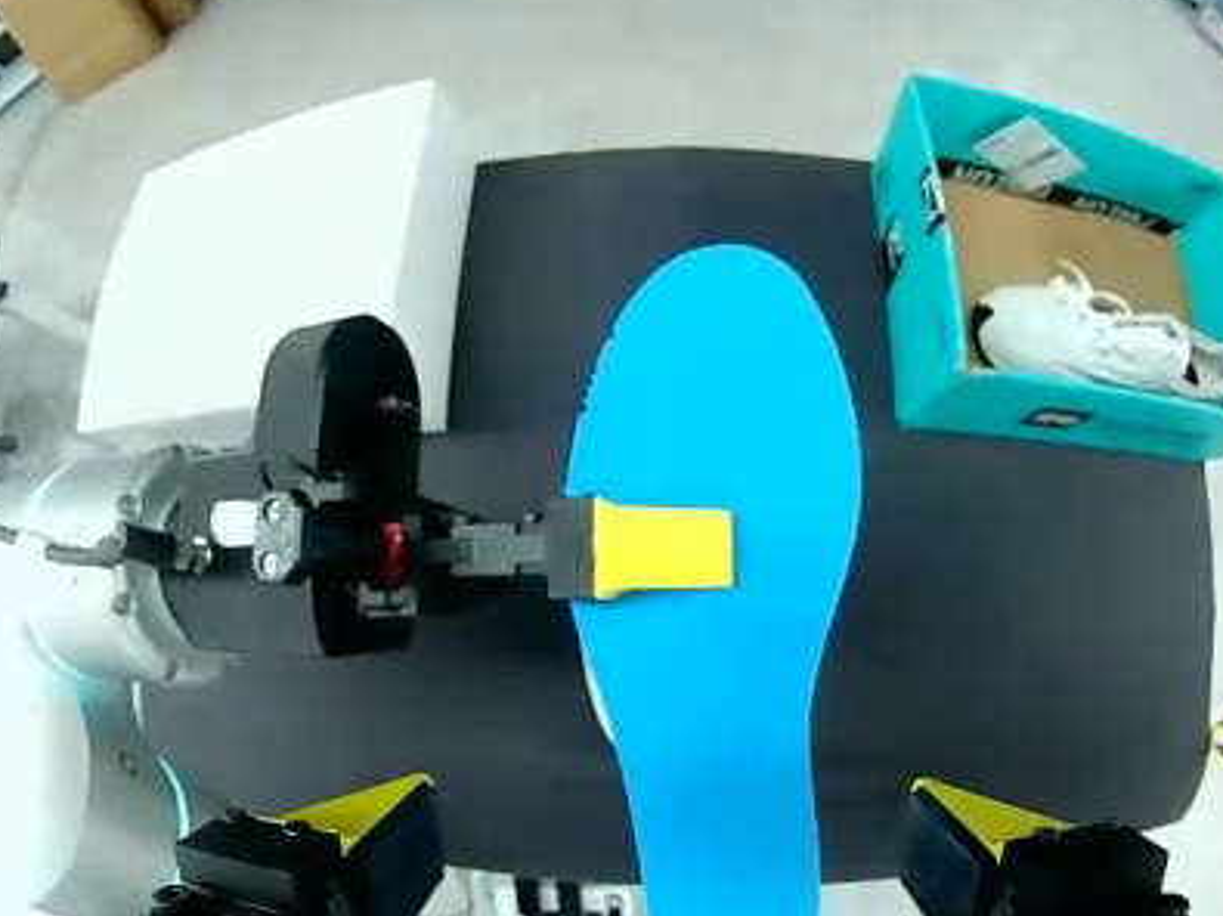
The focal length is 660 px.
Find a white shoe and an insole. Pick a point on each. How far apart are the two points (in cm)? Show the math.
White shoe: pixel (1066, 326), depth ≈ 48.2 cm
Insole: pixel (716, 403), depth ≈ 19.4 cm
Difference across the image ≈ 37.0 cm
Depth difference = 48.2 - 19.4 = 28.8 cm
Distance = √(difference across the image² + depth difference²) = √(37.0² + 28.8²) = 46.9 cm
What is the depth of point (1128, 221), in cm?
54.4
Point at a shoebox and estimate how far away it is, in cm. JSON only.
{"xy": [992, 199], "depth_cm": 55.7}
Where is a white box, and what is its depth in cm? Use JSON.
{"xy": [317, 218], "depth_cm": 43.6}
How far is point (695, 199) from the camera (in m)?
0.57
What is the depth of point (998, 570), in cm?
54.5
